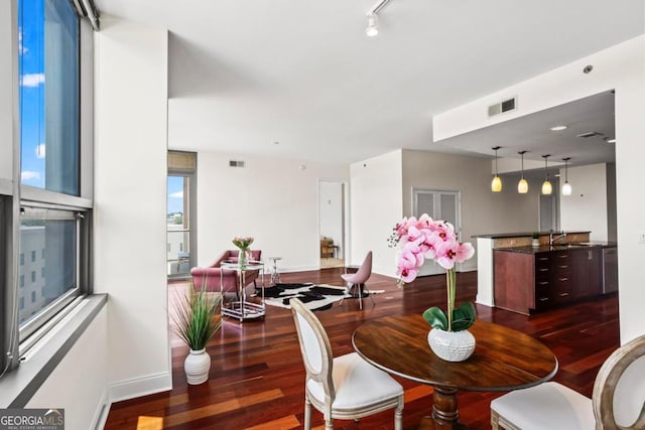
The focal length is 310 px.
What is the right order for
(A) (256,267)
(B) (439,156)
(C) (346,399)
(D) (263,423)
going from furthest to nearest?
1. (B) (439,156)
2. (A) (256,267)
3. (D) (263,423)
4. (C) (346,399)

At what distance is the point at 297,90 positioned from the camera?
12.0ft

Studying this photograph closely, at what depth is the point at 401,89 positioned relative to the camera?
142 inches

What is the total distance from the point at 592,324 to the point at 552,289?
71 cm

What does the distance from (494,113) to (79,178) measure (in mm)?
4208

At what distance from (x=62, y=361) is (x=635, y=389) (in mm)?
2374

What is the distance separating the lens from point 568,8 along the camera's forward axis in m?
2.21

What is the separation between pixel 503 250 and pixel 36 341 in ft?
17.0

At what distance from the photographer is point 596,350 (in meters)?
3.03

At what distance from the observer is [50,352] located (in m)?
1.30

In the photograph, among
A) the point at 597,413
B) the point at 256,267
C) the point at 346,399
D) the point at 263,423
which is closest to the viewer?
the point at 597,413

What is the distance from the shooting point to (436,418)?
5.31 ft

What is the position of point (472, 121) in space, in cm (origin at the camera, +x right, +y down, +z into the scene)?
(196, -122, 400)

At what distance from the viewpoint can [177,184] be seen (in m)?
6.75

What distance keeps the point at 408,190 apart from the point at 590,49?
4.14m

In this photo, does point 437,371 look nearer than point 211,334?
Yes

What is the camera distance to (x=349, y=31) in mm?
2498

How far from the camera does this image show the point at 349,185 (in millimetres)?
8484

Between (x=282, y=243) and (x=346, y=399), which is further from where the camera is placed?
(x=282, y=243)

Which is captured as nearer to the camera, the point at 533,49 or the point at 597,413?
the point at 597,413

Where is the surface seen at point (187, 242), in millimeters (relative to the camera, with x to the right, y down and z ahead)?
(-2987, 604, 6797)

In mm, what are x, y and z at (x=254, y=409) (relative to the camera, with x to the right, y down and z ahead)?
(-474, 1356, 2135)

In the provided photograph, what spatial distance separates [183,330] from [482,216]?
24.1ft
